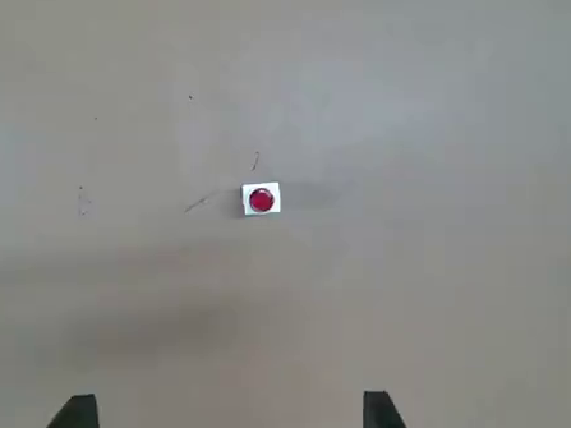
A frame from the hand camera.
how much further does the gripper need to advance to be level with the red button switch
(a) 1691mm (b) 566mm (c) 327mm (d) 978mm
c
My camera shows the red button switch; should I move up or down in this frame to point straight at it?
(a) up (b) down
a
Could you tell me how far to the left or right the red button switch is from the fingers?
Right by 8mm
